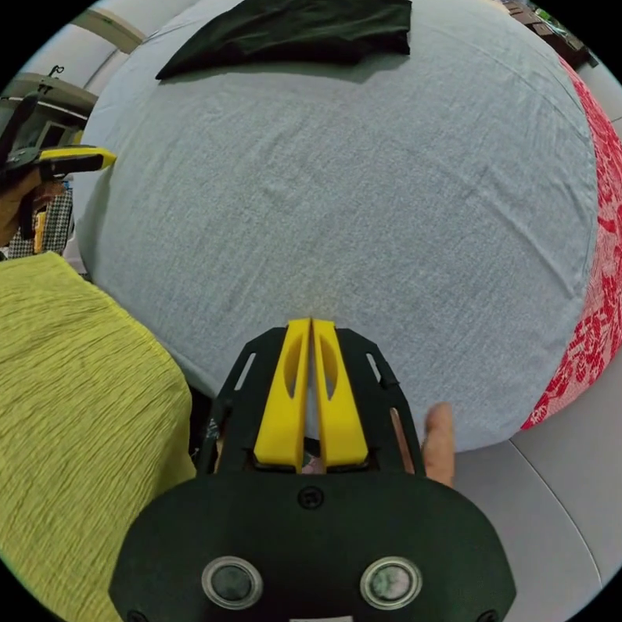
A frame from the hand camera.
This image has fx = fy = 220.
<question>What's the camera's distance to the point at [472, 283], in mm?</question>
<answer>200 millimeters</answer>
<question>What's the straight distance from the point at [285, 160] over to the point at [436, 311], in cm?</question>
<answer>23.6 centimeters</answer>
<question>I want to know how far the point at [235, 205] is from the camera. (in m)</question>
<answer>0.236 meters</answer>
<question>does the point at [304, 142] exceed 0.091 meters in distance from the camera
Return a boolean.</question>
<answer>true</answer>
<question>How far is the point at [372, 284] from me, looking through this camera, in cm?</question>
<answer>22.2 centimeters</answer>
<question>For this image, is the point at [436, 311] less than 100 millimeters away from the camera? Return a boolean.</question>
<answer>false</answer>
